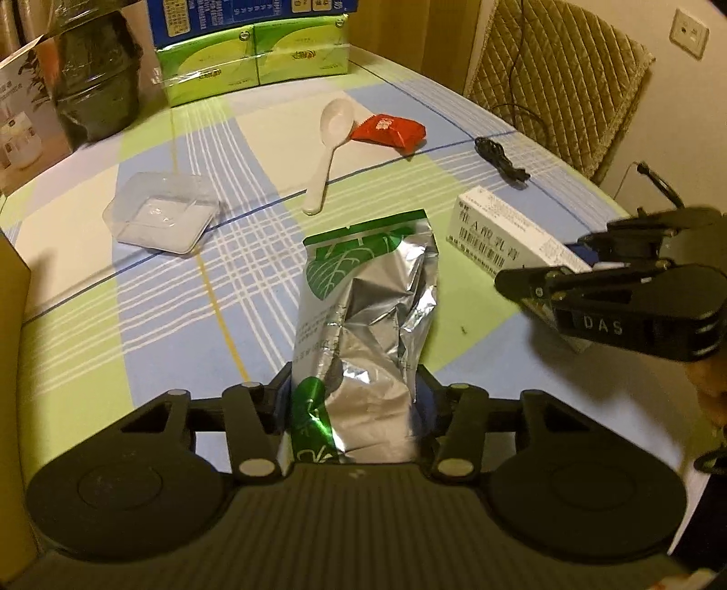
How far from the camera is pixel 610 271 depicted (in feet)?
0.396

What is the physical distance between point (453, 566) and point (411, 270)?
12.2cm

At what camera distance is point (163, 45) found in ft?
0.951

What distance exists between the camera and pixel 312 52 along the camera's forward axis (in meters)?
0.377

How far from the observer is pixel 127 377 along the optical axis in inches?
6.31

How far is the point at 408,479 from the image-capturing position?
2.28 inches

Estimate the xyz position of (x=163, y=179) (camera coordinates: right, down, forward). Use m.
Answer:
(-0.180, -0.102, 0.268)

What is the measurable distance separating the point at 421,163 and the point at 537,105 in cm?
59.9

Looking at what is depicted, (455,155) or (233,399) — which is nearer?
(233,399)

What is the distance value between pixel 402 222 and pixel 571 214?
208 millimetres

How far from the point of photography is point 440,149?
1.009 feet

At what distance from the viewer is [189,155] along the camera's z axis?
0.291 metres

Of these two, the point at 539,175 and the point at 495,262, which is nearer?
the point at 495,262

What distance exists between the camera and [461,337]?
0.186m

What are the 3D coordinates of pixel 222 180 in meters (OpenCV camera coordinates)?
(-0.115, -0.092, 0.265)

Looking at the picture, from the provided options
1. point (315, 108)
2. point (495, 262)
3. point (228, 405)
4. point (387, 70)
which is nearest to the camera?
point (228, 405)

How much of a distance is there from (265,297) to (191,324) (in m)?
0.049

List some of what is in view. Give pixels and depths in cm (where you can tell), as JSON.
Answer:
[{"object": "red snack packet", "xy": [390, 131], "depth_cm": 28.5}, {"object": "white spoon", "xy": [324, 150], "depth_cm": 29.5}, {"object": "checked tablecloth", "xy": [136, 317], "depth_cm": 18.5}, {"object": "crumpled silver foil pouch", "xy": [363, 326], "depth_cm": 13.2}, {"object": "padded chair", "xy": [559, 76], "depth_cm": 55.3}, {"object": "coiled black cable", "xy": [500, 158]}]
